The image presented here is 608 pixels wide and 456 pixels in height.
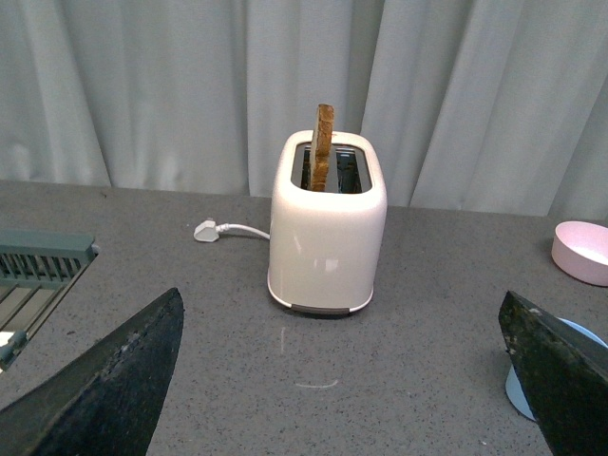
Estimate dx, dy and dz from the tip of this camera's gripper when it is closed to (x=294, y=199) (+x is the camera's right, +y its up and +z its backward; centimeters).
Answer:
(-1.9, 5.5, -29.6)

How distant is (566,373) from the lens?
0.08 metres

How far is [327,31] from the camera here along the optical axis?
0.57m

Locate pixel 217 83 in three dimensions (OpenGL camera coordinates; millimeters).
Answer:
(-143, 250, -627)

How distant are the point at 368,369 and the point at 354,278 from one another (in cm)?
10.1

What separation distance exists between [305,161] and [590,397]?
0.46 m

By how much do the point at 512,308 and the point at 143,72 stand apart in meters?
0.69

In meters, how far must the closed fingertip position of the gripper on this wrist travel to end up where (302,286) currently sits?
0.35

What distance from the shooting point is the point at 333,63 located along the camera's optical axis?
594 mm

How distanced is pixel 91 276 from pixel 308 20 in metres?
0.49

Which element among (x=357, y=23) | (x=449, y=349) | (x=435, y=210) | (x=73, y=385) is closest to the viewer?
(x=73, y=385)

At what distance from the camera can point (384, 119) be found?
2.078ft

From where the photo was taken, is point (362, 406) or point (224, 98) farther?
point (224, 98)

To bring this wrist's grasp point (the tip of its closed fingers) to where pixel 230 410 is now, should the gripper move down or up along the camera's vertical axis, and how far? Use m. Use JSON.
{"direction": "down", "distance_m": 0.155}

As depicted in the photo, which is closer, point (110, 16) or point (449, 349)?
point (449, 349)

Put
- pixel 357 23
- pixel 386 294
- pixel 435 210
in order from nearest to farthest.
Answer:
pixel 386 294 → pixel 357 23 → pixel 435 210

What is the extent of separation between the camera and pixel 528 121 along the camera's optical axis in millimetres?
620

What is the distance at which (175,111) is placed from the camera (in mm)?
664

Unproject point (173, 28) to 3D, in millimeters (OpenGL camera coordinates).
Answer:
(-201, 318, -581)

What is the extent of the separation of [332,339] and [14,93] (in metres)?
0.69

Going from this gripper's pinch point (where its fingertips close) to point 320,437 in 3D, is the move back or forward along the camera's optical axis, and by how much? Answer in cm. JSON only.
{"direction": "forward", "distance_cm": 25.0}

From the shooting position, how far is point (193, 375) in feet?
1.31

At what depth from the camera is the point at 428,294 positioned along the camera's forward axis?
20.56 inches

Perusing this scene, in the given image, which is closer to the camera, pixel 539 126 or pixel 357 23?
pixel 357 23

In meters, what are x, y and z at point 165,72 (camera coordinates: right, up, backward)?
(-0.229, 0.269, -0.629)

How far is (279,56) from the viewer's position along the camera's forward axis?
597 mm
